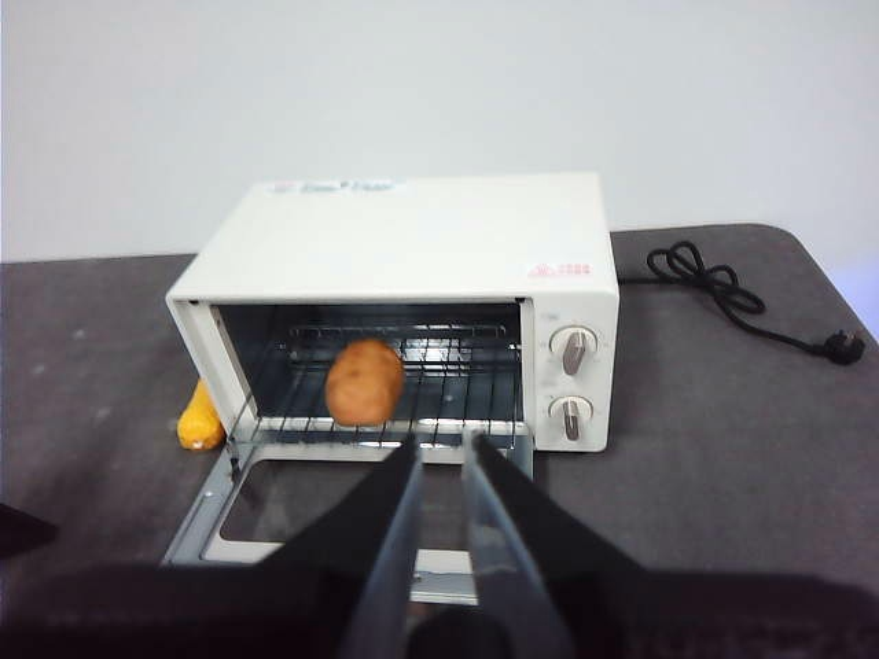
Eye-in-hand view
need width of the orange-brown potato Answer: Around 2.5 inches.
What's the as-the-crow-flies distance from the small bright yellow lumpy ball @ [198, 419] to the cream-white oven @ [427, 227]? Answer: Around 11.9 inches.
